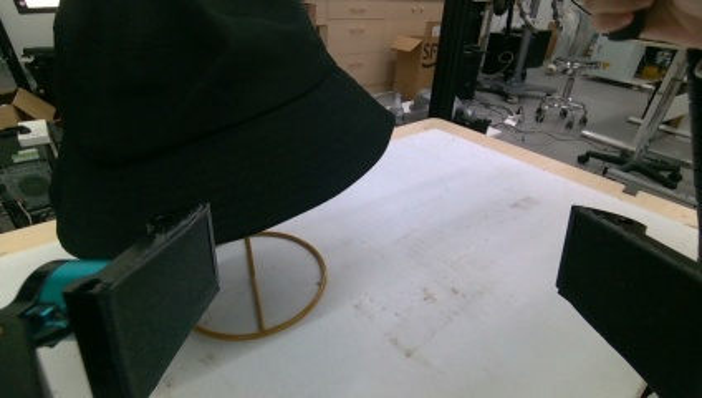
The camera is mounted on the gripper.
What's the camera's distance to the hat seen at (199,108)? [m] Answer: 0.218 m
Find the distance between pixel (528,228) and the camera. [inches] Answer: 19.5 in
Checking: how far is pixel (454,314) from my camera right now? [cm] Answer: 35.9 cm
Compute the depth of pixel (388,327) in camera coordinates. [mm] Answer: 343 mm
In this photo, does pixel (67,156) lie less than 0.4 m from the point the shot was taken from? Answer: yes
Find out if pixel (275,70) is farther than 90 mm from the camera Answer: yes
